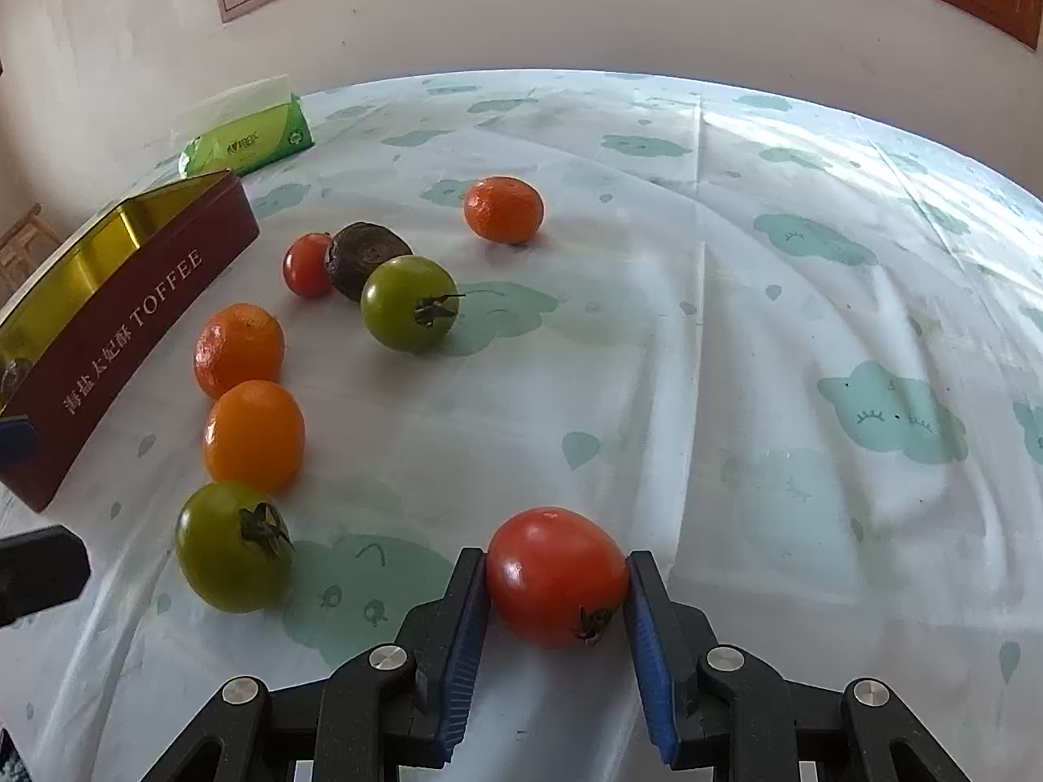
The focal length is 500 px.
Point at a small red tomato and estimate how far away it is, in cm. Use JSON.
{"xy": [553, 571], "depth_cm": 10.3}
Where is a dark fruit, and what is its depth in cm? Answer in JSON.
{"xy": [364, 245], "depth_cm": 19.6}
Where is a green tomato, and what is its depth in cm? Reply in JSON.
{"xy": [234, 541], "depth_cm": 10.6}
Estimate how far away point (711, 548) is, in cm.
13.2
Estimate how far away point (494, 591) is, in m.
0.109
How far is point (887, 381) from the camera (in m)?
0.164
